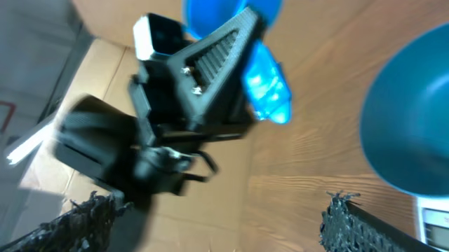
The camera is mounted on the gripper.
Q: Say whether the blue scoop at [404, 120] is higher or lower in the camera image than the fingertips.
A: higher
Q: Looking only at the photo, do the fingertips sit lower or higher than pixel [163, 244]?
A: higher
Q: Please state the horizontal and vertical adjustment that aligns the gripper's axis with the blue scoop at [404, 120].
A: right by 22.9 cm, down by 4.1 cm
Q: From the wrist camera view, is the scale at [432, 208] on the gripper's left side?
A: nope
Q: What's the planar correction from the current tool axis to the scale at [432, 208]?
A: right by 24.1 cm, down by 12.5 cm
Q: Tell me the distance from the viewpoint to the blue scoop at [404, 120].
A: 28.5 cm
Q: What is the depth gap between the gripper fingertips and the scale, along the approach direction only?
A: 12.7 cm
